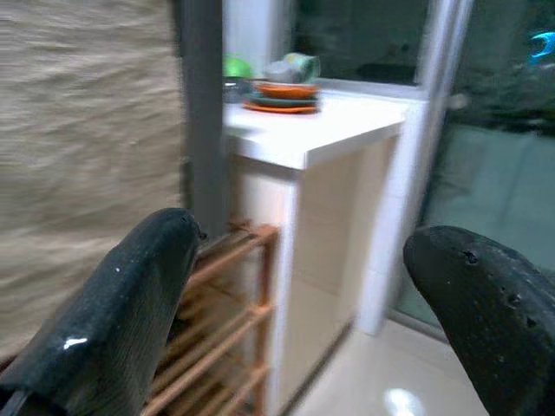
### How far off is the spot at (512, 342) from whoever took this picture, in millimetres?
64 millimetres.

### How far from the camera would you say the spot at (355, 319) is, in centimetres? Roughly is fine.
118 centimetres.

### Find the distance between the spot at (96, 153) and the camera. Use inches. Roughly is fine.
13 inches.

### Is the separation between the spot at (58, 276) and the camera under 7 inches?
No.

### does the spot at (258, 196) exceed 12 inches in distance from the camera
Yes.

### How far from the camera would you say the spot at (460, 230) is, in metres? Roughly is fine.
0.08 metres.

